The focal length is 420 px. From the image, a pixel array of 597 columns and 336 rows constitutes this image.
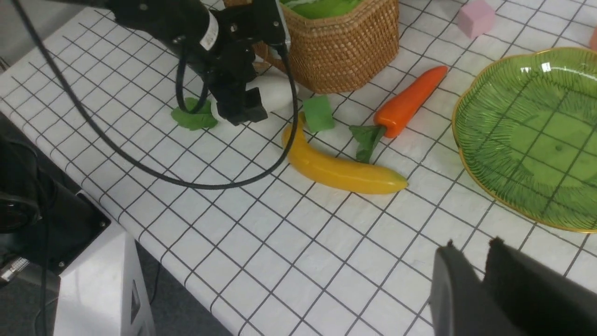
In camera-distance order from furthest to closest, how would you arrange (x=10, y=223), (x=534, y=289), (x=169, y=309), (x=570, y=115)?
(x=169, y=309) → (x=570, y=115) → (x=10, y=223) → (x=534, y=289)

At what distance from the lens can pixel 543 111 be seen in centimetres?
53.7

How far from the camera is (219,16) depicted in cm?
44.9

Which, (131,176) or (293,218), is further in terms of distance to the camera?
(131,176)

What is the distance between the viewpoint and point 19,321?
1.395 meters

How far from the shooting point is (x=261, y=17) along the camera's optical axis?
0.441 m

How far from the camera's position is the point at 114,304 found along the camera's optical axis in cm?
55.1

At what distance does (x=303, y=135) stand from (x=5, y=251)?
1.299 feet

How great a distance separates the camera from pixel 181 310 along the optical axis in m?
1.280

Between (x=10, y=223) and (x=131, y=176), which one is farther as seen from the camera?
(x=131, y=176)

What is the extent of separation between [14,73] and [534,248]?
0.897 metres

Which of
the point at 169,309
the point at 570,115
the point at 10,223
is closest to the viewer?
the point at 10,223

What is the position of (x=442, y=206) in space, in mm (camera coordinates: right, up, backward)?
(159, -36, -500)

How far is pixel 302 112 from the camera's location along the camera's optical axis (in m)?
0.597

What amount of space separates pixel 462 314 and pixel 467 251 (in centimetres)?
41.6

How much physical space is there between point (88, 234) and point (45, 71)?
38.4 centimetres

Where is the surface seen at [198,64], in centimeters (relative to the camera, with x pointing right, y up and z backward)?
(-11.5, 11.6, -44.4)

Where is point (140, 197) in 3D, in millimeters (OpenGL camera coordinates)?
(-233, -30, -589)

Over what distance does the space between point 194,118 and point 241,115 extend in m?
0.161

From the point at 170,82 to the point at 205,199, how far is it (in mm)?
239

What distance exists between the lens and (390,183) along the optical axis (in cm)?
50.4

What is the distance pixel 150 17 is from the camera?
1.195ft

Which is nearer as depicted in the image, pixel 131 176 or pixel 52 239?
pixel 52 239
